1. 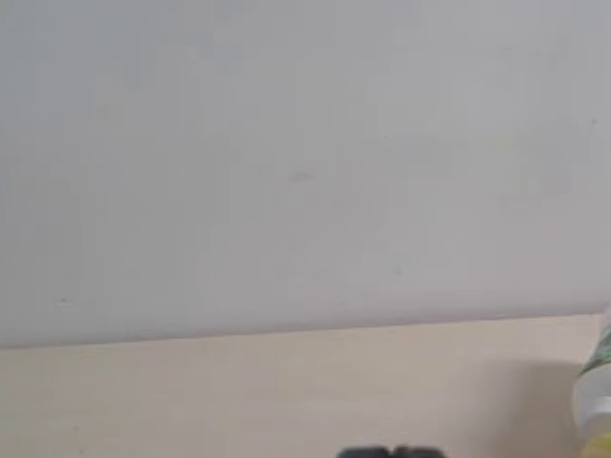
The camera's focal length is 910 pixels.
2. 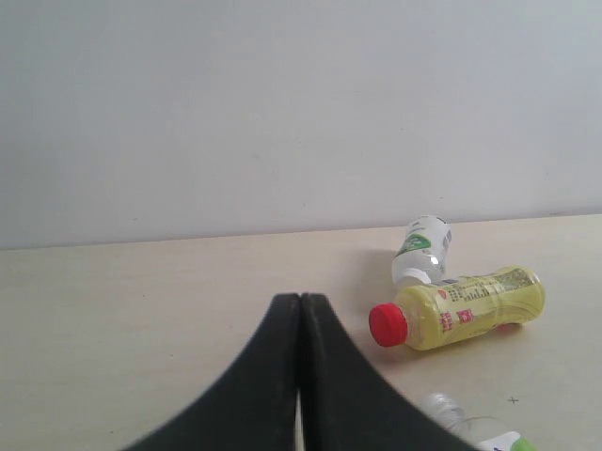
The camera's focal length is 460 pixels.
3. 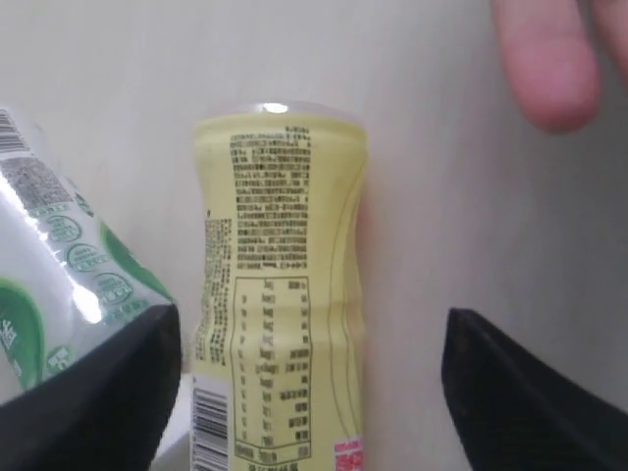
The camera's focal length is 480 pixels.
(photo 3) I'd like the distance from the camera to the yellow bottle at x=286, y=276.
15.4 cm.
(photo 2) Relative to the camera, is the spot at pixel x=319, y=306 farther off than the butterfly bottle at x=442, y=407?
No.
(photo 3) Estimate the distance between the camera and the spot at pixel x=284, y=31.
22.4 cm.
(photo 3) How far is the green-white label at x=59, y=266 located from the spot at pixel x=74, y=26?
15.5 cm.
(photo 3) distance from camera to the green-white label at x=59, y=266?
18.3 cm.
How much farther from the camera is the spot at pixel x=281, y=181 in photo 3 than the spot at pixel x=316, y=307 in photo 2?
5.1 cm.
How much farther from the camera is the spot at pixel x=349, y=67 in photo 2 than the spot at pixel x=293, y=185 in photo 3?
50.6 cm.
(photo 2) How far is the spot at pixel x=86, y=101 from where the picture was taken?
59.0 cm.
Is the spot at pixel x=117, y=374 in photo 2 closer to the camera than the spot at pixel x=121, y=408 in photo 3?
No.
